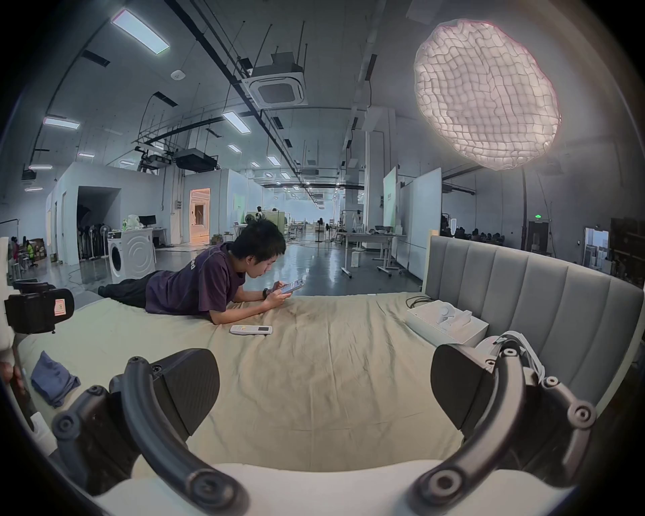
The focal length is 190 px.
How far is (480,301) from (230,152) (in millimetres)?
8333

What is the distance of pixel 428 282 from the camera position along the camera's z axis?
0.997 m

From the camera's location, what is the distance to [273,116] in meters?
5.255

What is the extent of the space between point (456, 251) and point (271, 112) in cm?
691.9

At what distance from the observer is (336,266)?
3919 mm

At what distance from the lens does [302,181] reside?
6.871m

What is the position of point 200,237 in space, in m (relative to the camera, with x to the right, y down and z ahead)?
(-4.800, -0.810, 6.517)

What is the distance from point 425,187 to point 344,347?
117.88 inches

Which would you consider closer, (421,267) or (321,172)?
(421,267)

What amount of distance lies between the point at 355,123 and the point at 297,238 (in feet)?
14.749

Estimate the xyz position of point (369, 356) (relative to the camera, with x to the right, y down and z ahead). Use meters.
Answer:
(0.144, 0.300, 0.526)

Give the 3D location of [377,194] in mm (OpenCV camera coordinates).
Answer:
(1713, -1999, 5586)

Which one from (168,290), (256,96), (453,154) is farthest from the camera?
(453,154)

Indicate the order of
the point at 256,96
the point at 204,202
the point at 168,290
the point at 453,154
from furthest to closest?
the point at 204,202 > the point at 453,154 > the point at 256,96 > the point at 168,290

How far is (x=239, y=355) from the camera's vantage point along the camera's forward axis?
1.624 ft

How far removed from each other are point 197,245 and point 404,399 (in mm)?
7258

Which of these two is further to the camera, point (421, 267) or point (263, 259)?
point (421, 267)

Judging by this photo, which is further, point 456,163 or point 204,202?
point 204,202

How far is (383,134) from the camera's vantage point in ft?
17.202

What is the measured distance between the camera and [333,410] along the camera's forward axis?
334 millimetres

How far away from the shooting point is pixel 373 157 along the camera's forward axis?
5435 millimetres

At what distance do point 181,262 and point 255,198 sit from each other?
4040 millimetres

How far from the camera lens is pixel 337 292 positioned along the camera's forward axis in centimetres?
248.4
